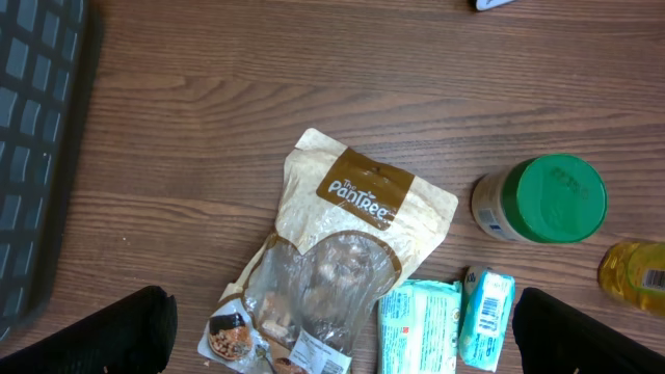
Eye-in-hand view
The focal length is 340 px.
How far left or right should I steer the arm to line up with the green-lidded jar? 14.8 cm right
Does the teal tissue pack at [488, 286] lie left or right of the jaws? right
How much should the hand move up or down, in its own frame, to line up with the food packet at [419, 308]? 14.7 cm down
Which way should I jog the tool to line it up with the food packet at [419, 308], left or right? right
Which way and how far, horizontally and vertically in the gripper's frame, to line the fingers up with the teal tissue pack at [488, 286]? 12.4 cm right / 11.6 cm down
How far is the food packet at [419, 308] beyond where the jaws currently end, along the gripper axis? 14.3 cm
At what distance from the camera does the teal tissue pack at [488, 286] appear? 26.8 cm
